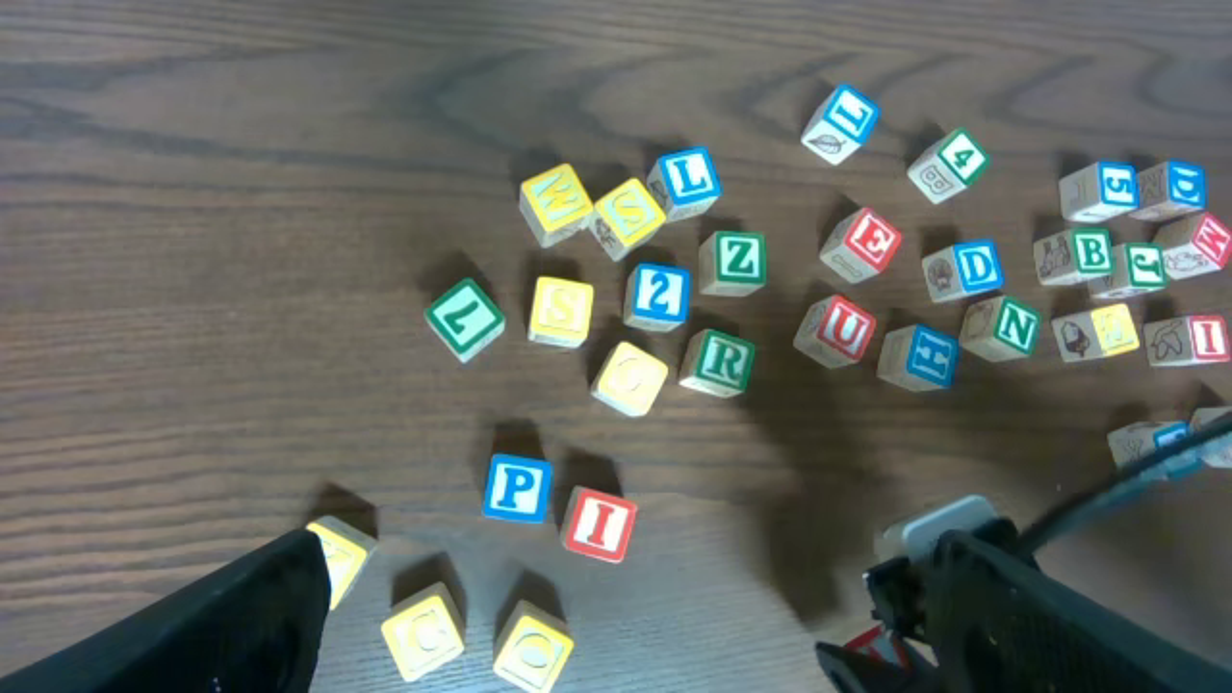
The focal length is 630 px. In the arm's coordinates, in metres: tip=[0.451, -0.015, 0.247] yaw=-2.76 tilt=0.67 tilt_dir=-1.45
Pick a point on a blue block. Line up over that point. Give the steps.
Blue block: pixel (520, 474)
Where the gripper would land: (524, 498)
Gap right in the picture ≈ -0.002 m
Gap up in the picture ≈ 0.012 m
Picture right, in the arm's axes = (cos(yaw), sin(yaw)) = (cos(-2.76), sin(-2.76)) = (-0.928, -0.372)
Picture up, in the arm's axes = (-sin(yaw), cos(yaw)) = (0.372, -0.928)
Move = gap right * picture right + gap up * picture up = -0.002 * (-0.928, -0.372) + 0.012 * (0.372, -0.928) = (0.006, -0.010) m
New position = tip + move = (0.451, -0.015) + (0.006, -0.010) = (0.457, -0.025) m
Distance to move = sqrt(0.006^2 + (-0.010)^2) = 0.012 m
Lined up already (within 0.02 m)? 0.012 < 0.02, so yes
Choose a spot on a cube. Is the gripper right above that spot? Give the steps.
Cube: pixel (840, 126)
Where the gripper would land: (524, 498)
Gap right in the picture ≈ 0.182 m
Gap up in the picture ≈ 0.220 m
Picture right, in the arm's axes = (cos(yaw), sin(yaw)) = (cos(-2.76), sin(-2.76)) = (-0.928, -0.372)
Picture up, in the arm's axes = (-sin(yaw), cos(yaw)) = (0.372, -0.928)
Move = gap right * picture right + gap up * picture up = 0.182 * (-0.928, -0.372) + 0.220 * (0.372, -0.928) = (-0.087, -0.272) m
New position = tip + move = (0.451, -0.015) + (-0.087, -0.272) = (0.364, -0.287) m
Distance to move = sqrt((-0.087)^2 + (-0.272)^2) = 0.286 m
Lined up (within 0.02 m)? 0.286 >= 0.02, so no
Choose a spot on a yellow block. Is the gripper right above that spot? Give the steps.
Yellow block: pixel (420, 632)
Where the gripper would land: (524, 498)
Gap right in the picture ≈ -0.045 m
Gap up in the picture ≈ -0.062 m
Picture right, in the arm's axes = (cos(yaw), sin(yaw)) = (cos(-2.76), sin(-2.76)) = (-0.928, -0.372)
Picture up, in the arm's axes = (-sin(yaw), cos(yaw)) = (0.372, -0.928)
Move = gap right * picture right + gap up * picture up = -0.045 * (-0.928, -0.372) + (-0.062) * (0.372, -0.928) = (0.019, 0.074) m
New position = tip + move = (0.451, -0.015) + (0.019, 0.074) = (0.470, 0.059) m
Distance to move = sqrt(0.019^2 + 0.074^2) = 0.076 m
Lined up (within 0.02 m)? 0.076 >= 0.02, so no
